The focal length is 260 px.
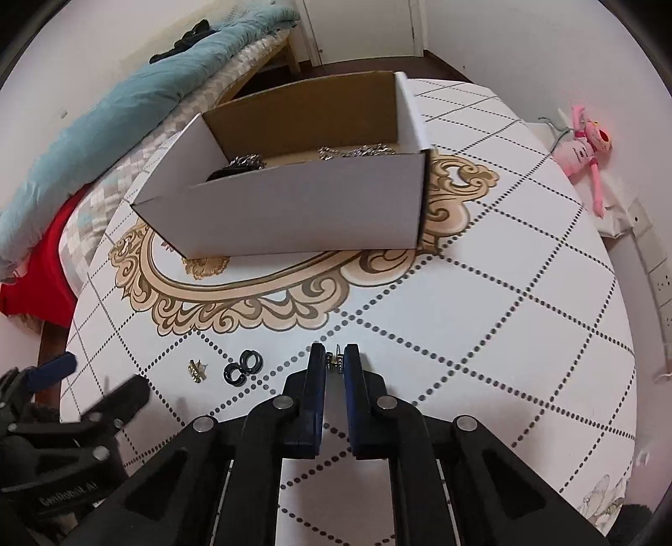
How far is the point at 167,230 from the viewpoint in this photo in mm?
149

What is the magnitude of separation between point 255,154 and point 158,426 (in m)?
0.24

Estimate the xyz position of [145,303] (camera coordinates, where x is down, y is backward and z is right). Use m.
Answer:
(0.016, -0.177, -0.159)

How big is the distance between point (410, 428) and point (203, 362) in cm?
13.2

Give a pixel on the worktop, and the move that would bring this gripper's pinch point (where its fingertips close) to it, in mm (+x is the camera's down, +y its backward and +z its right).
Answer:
(525, 336), offset (-8, 15, 106)

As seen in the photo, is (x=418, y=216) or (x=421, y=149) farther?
(x=418, y=216)

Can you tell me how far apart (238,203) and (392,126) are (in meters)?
0.15

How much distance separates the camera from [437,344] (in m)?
0.12

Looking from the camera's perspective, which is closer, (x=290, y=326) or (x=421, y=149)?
(x=421, y=149)

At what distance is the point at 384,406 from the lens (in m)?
0.07

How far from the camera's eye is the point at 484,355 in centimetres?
11.6

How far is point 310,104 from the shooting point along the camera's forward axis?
172 mm

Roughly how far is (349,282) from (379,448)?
100 millimetres

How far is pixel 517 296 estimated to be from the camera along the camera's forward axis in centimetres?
12.5

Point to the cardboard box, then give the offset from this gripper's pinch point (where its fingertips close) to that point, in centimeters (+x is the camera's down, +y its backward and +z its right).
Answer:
[294, 210], offset (-7.5, 0.1, -2.1)

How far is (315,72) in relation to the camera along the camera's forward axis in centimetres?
146.1

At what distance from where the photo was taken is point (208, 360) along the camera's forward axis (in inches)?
5.67

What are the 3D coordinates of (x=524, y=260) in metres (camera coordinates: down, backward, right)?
(-0.016, -0.133, 0.122)

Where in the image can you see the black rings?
(244, 366)
